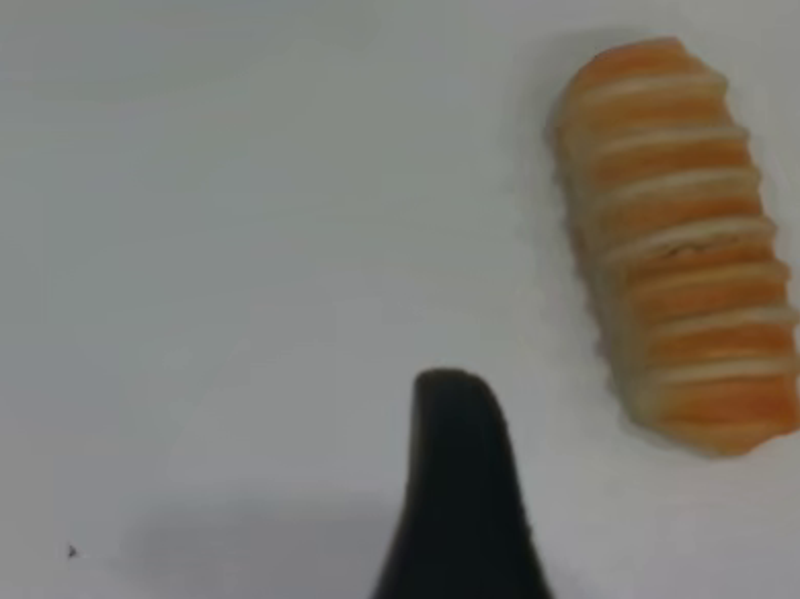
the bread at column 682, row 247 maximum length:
14.6 centimetres
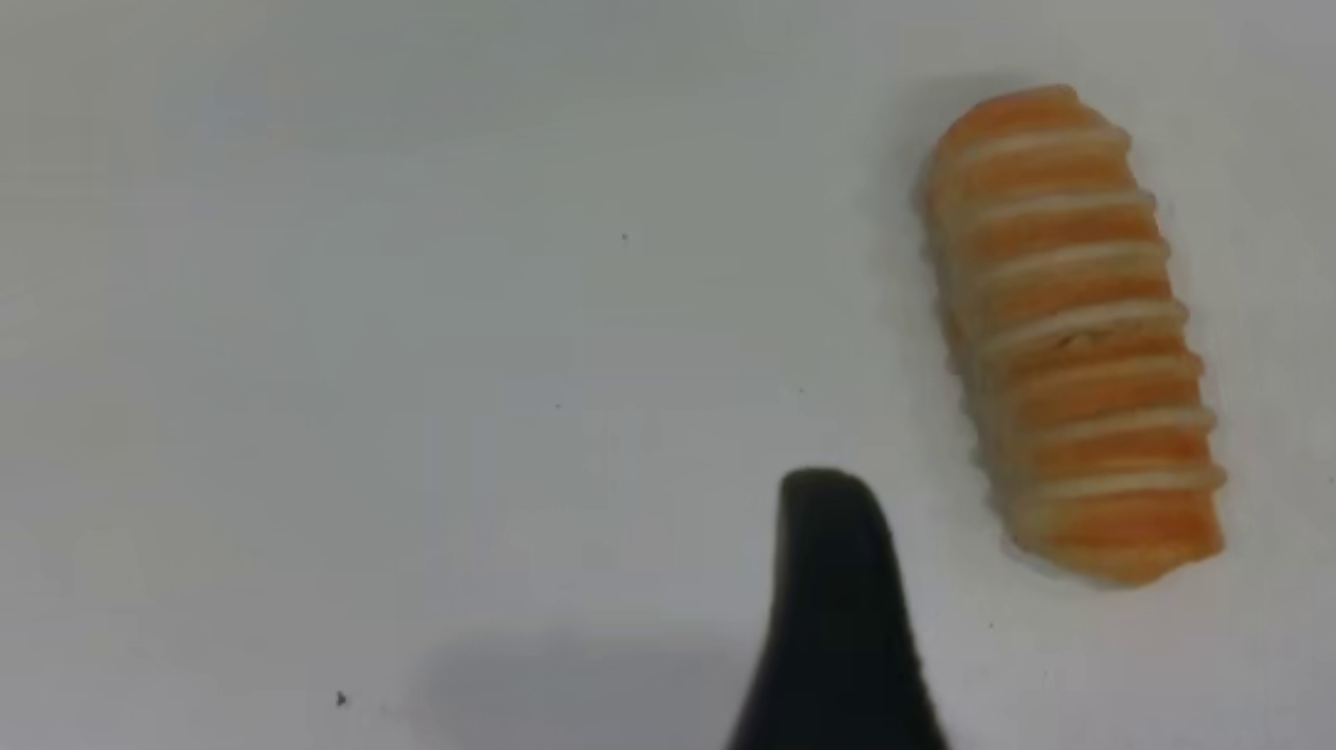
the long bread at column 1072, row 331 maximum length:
14.7 centimetres
